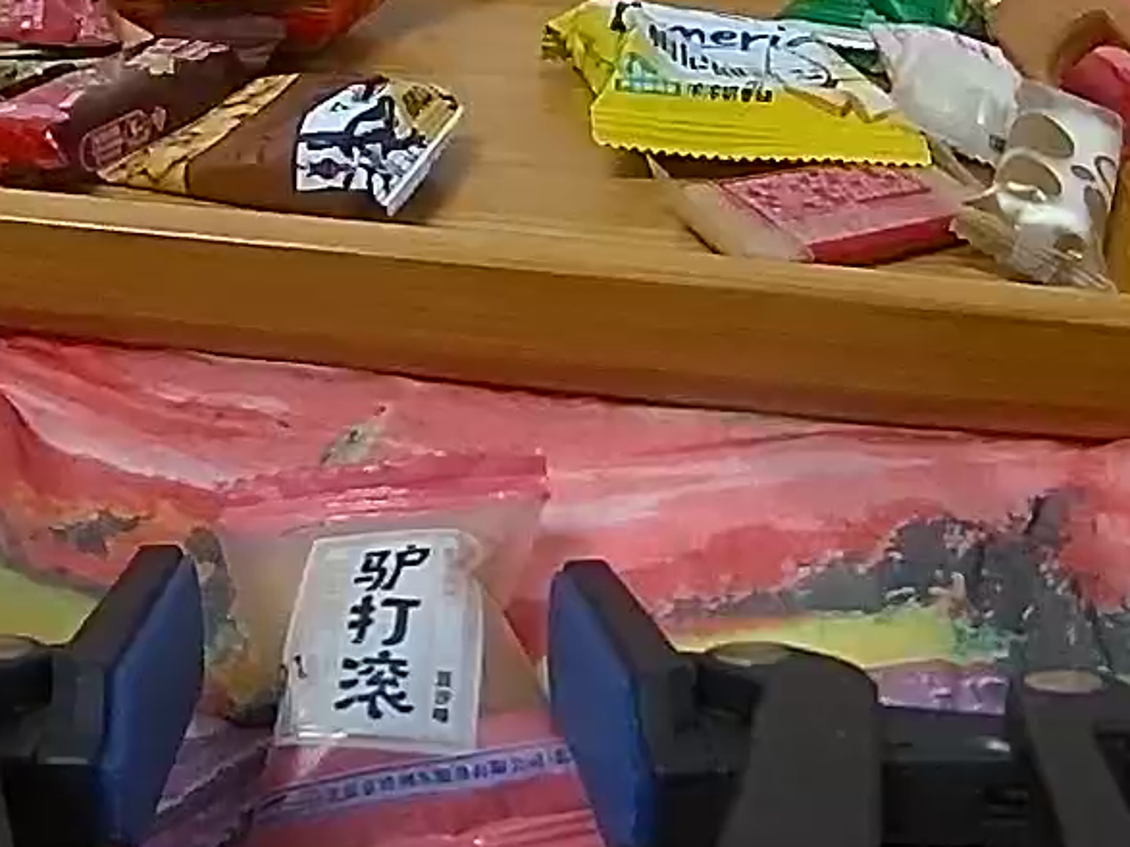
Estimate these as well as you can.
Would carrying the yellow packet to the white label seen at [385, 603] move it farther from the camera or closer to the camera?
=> closer
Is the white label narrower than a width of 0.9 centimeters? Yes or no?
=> no
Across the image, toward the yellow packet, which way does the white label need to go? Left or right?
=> right
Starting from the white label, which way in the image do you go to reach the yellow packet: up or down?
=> up
